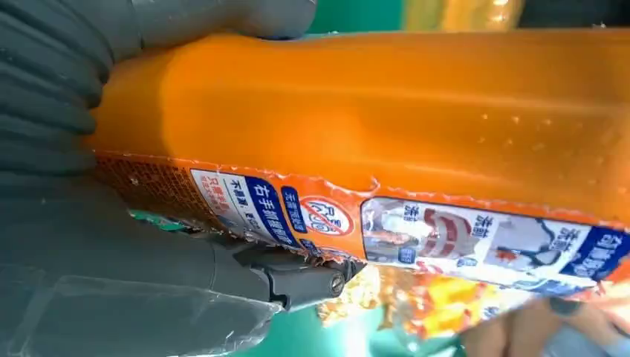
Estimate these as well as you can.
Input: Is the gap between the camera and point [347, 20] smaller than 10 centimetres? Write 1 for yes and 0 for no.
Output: 0
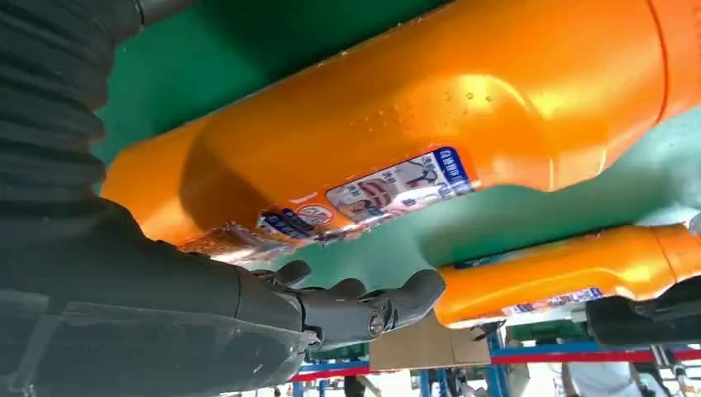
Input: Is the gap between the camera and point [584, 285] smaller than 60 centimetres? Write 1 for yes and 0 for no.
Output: 1
